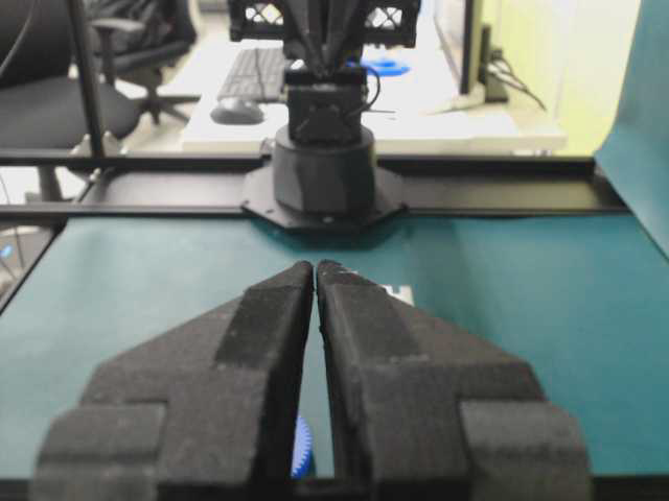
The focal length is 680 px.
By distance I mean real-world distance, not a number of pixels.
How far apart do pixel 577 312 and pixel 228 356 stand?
622 millimetres

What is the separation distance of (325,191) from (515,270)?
0.22m

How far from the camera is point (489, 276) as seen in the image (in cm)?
70.6

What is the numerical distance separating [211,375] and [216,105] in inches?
45.55

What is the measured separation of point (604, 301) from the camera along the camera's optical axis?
0.66m

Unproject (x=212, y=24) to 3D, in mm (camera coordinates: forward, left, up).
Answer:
(4472, 774, 1556)

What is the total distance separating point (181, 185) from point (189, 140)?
205 mm

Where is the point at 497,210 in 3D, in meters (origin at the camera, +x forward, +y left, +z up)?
(0.833, -0.204, 0.062)

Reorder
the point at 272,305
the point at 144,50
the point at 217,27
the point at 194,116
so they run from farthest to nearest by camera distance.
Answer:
the point at 217,27, the point at 144,50, the point at 194,116, the point at 272,305

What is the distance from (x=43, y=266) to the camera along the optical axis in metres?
0.72

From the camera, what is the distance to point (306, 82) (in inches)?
27.21

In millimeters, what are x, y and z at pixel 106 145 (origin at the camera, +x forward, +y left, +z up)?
(950, 314, 161)

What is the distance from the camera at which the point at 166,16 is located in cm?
274.9

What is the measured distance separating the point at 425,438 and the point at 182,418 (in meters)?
0.02

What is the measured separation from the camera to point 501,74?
139.1 centimetres

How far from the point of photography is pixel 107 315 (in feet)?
2.10

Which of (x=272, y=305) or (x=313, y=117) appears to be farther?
(x=313, y=117)

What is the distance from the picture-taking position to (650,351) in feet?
1.95

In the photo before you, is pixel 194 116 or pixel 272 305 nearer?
pixel 272 305

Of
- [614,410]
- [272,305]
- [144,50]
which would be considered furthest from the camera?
[144,50]

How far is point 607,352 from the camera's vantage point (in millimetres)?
591

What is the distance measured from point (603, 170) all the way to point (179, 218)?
22.00 inches

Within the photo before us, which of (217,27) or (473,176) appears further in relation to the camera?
(217,27)
